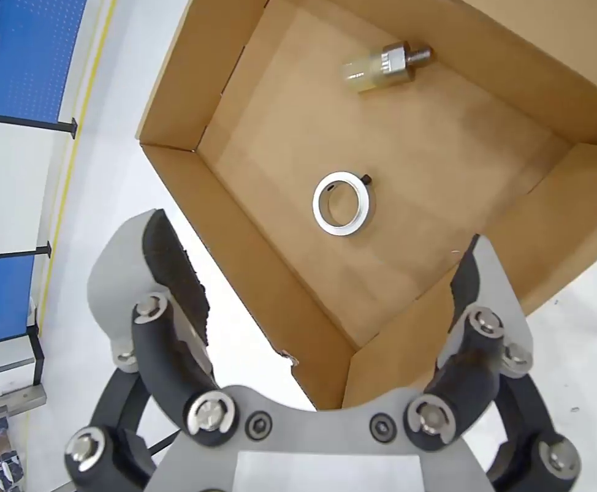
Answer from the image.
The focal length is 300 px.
What is the depth value of the stud seen at <380, 68>, in inches? Round it.
roughly 7 inches

What is the depth value of the spot at <309, 290>, in inches? Round it.
roughly 10 inches

What is the depth value of the spot at <482, 151>, in inches? Round it.
roughly 7 inches

What is the depth value of the spot at <149, 359>, in inches? Round it.
roughly 3 inches

What is the depth value of the spot at <40, 116>, in inches? Round it.
roughly 78 inches

What is the depth value of the spot at <128, 123>, in inches? Round it.
roughly 67 inches

Does the gap between the lens and the spot at <518, 416> exceed 5.8 inches? Reply YES or NO.
NO

The spot at <512, 399> is how far from the camera, in inches? Round it.
roughly 3 inches

